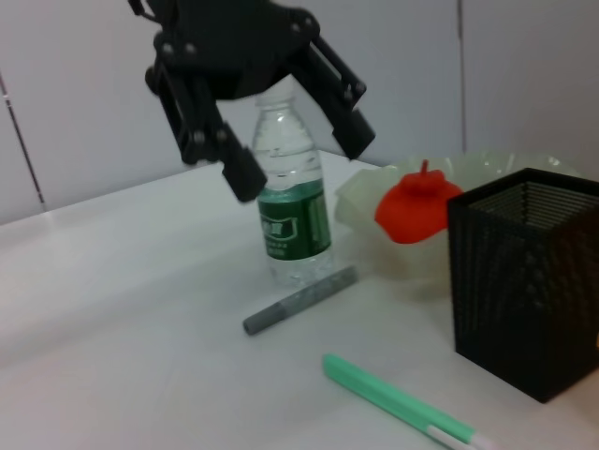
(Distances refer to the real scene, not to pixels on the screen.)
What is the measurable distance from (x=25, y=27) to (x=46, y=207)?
0.247 m

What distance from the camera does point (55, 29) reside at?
30.29 inches

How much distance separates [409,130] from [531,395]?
442mm

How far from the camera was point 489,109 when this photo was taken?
0.597 meters

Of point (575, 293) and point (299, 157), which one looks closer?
point (575, 293)

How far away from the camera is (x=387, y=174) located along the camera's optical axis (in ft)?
1.960

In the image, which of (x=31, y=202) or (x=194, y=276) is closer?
(x=194, y=276)

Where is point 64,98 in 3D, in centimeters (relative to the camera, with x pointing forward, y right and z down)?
(80.2, -33.8, -17.9)

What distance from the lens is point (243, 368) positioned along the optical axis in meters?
0.397

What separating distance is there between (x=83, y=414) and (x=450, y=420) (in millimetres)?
236

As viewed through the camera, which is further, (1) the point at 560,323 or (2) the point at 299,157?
(2) the point at 299,157

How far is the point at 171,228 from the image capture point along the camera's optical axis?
2.226ft

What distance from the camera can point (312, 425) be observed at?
337 mm

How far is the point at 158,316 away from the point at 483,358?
0.270 m

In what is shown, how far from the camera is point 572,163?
53.3 cm

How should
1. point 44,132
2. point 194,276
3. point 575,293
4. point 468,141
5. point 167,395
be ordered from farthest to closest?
point 44,132
point 468,141
point 194,276
point 167,395
point 575,293

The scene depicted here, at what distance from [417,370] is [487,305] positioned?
66 mm

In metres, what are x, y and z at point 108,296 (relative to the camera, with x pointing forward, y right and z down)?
(0.534, -0.185, 0.065)

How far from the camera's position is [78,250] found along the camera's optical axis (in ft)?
2.148

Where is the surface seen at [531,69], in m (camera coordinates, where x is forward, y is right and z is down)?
(0.541, 0.213, -0.148)

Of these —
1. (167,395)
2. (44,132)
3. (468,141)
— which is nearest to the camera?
(167,395)

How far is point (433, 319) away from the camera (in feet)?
1.373

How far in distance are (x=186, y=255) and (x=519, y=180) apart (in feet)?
1.168
